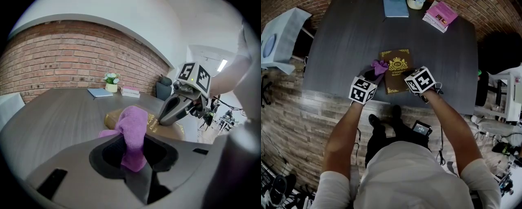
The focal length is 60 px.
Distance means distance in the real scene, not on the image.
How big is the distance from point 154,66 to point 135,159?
1.160m

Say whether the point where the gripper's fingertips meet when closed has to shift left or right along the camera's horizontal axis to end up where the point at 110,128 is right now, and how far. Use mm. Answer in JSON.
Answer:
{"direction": "left", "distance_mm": 67}

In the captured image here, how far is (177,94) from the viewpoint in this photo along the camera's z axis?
0.166 metres

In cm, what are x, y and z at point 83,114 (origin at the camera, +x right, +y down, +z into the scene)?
(-18.1, 4.3, 19.8)

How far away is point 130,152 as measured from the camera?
0.079m

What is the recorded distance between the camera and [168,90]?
1116mm

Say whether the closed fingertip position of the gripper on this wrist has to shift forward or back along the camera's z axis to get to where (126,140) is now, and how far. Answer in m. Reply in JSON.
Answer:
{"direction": "back", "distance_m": 0.031}

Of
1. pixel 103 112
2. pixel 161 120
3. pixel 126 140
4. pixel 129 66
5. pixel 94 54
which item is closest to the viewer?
pixel 126 140

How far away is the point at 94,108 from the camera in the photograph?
0.254 meters

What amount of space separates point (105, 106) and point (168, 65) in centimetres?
143.6

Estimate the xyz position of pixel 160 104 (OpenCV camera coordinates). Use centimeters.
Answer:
(27.5, 1.0, 55.1)

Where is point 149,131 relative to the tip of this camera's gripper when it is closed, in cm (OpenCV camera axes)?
(3.5, 1.6, 2.9)

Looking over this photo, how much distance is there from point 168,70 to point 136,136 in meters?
1.603

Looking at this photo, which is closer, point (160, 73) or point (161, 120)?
point (161, 120)

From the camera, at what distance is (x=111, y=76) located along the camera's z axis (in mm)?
481

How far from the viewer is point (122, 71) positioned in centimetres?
68.3

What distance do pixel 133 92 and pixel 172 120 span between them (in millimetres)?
453

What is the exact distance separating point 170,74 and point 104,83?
1364mm

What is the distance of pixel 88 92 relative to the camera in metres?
0.428

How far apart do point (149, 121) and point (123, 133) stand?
0.369 feet

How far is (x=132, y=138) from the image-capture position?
0.076 meters

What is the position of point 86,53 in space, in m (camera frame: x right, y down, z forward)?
(-0.416, -0.465, 0.400)

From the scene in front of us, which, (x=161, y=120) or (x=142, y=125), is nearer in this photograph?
(x=142, y=125)

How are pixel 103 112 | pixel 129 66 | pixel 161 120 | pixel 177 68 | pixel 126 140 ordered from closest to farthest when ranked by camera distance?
pixel 126 140 < pixel 161 120 < pixel 103 112 < pixel 129 66 < pixel 177 68

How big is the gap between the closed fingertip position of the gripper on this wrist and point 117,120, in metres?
0.063

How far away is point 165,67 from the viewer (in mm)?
1103

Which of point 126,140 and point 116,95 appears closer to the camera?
point 126,140
